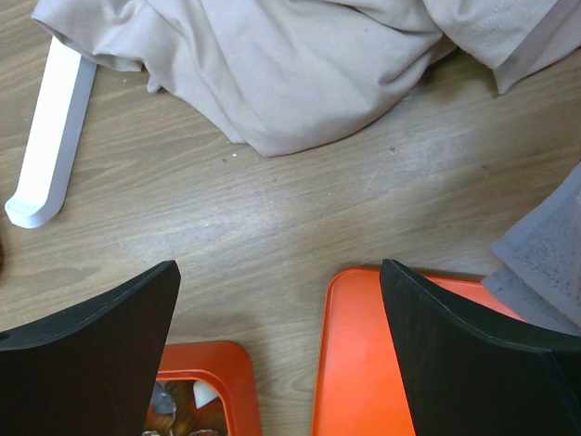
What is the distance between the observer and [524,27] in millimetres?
192

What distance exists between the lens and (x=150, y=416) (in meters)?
0.273

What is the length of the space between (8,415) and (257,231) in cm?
22.7

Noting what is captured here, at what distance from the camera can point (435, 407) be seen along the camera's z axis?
0.304 ft

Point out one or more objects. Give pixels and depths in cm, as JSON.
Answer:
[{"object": "beige cloth", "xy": [271, 62], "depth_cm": 24.6}]

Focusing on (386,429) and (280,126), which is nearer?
(280,126)

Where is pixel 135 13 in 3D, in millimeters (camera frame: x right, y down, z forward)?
(-110, -146, 259)

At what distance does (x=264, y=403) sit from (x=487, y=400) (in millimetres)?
257

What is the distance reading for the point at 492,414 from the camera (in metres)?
0.067

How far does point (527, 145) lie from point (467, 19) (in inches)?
4.25

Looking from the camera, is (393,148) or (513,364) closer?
(513,364)

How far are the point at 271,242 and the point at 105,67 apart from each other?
202mm

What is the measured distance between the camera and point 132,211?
30.3 cm

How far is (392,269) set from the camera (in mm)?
132

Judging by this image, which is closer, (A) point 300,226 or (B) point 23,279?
(A) point 300,226

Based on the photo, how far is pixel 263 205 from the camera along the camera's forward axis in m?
0.285

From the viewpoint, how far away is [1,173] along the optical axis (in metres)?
0.323

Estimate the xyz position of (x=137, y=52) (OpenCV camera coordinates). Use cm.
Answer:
(-10.8, -11.8, 25.8)
